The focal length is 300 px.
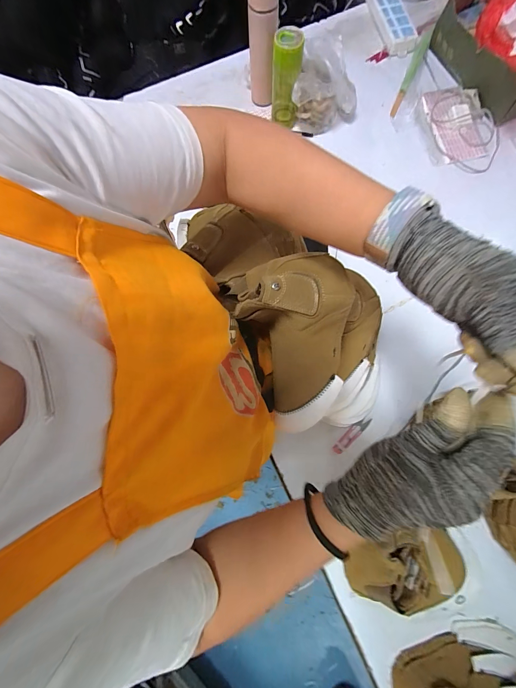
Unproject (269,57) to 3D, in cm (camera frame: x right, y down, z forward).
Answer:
(2.9, -69.8, 73.2)

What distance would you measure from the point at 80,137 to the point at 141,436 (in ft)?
0.675

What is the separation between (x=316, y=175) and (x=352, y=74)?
940mm

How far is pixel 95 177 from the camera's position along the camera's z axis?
21.2 cm

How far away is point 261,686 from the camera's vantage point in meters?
1.226

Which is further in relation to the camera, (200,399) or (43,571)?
(200,399)

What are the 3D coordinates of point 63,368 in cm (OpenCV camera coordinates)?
(-11.0, 1.4, 16.9)

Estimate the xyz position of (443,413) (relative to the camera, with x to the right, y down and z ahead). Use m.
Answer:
(0.139, 0.052, 0.225)

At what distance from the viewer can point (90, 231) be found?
0.677 ft

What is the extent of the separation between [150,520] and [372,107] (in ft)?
3.630

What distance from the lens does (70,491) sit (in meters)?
0.167

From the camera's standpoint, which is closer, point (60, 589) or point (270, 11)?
point (60, 589)

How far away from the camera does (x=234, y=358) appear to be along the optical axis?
1.156 feet

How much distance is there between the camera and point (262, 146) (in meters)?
0.263

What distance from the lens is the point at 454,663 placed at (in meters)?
0.520

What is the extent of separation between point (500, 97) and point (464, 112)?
0.392ft

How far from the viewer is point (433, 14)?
0.940 meters

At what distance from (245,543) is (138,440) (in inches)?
6.87

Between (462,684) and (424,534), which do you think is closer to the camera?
(424,534)

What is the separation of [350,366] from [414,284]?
28.7 centimetres

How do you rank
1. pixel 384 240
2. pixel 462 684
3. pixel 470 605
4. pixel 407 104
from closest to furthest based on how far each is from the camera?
pixel 384 240
pixel 462 684
pixel 470 605
pixel 407 104

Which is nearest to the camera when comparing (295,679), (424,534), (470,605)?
(424,534)

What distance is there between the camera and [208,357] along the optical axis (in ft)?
0.921
